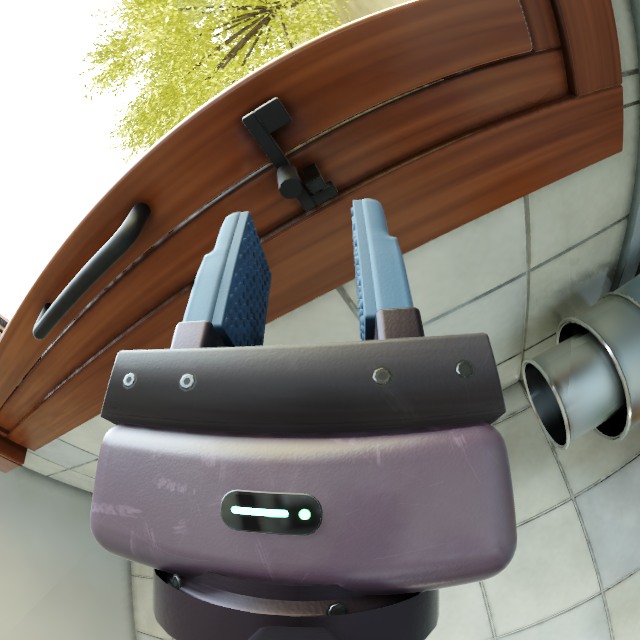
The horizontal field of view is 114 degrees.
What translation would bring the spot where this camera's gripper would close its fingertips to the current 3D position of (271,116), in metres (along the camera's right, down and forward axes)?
(-0.021, -0.078, 0.020)

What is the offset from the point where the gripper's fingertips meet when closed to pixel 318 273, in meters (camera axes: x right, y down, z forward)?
(0.004, -0.005, 0.127)

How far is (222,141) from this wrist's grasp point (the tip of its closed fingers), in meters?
0.103

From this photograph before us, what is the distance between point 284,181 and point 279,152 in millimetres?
26

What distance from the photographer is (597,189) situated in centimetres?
24.1

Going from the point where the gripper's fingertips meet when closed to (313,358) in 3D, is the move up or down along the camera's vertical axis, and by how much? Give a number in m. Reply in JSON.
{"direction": "down", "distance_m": 0.040}

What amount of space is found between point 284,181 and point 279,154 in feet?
0.086

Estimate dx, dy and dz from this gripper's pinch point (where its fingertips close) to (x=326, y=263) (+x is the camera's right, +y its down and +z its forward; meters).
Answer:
(0.010, -0.012, 0.121)

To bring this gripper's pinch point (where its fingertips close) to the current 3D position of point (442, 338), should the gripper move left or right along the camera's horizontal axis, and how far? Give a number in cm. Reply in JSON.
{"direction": "right", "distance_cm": 3.2}

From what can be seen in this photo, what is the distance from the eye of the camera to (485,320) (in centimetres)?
37.5

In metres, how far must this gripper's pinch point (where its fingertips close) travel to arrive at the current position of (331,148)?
0.103

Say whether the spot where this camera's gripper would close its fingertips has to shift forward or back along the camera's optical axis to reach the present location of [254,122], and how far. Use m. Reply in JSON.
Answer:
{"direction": "forward", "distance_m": 0.021}

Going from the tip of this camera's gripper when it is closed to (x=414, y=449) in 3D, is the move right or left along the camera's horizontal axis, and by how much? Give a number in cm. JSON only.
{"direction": "right", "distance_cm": 2.3}

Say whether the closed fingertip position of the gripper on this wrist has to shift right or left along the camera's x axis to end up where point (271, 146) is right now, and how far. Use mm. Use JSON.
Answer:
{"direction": "left", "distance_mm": 22}

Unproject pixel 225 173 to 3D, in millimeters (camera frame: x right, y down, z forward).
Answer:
(-61, -94, 185)

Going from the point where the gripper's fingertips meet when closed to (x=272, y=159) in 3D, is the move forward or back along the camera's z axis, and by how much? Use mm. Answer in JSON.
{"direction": "forward", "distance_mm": 39}

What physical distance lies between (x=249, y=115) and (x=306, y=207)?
0.226 feet

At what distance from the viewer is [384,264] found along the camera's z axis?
89 mm

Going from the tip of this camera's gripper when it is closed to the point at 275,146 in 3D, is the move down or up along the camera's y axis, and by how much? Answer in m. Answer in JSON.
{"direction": "up", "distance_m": 0.066}

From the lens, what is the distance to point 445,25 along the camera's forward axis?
4.95 inches
